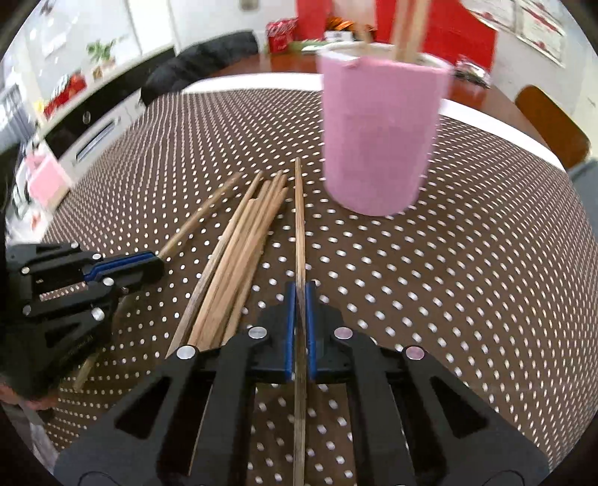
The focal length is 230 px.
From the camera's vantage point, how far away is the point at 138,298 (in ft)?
0.452

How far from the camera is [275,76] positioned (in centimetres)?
36.7

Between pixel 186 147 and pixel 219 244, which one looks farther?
pixel 186 147

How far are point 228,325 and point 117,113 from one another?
1.196 meters

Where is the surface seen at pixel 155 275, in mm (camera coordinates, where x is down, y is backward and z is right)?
(31, -135, -100)

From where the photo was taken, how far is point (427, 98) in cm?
8.0

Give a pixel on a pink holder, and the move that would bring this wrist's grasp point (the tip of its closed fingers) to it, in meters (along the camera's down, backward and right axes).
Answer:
(381,135), offset (-0.084, 0.026, 0.040)

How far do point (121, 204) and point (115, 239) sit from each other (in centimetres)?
5.0

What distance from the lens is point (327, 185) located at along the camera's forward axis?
6.85 inches

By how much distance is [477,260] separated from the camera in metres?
0.128

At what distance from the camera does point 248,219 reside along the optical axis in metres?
0.159

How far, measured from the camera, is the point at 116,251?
0.163 m

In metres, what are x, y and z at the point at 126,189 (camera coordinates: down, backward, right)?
(-0.049, -0.213, -0.205)

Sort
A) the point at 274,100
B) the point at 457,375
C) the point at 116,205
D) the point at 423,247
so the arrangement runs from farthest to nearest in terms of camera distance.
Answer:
1. the point at 274,100
2. the point at 116,205
3. the point at 423,247
4. the point at 457,375

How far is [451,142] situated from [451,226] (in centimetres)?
13.0

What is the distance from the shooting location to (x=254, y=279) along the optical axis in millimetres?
140

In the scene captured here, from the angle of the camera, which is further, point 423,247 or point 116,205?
point 116,205

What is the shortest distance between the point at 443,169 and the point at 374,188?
106mm
